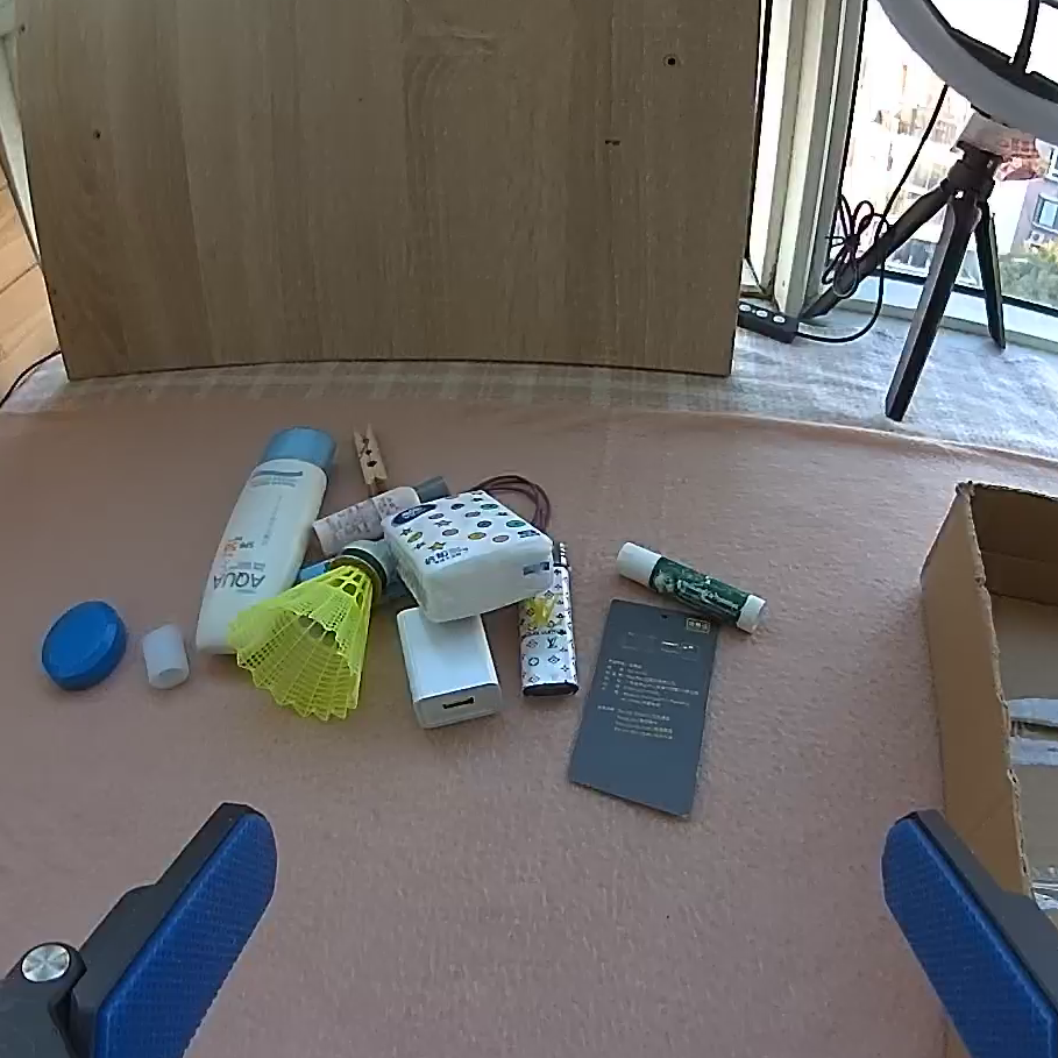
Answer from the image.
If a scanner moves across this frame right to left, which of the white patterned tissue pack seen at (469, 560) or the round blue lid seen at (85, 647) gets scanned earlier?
the white patterned tissue pack
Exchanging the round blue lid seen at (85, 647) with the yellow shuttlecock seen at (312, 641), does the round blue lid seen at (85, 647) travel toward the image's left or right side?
right
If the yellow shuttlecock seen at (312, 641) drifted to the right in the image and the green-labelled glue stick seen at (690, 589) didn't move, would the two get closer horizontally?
yes
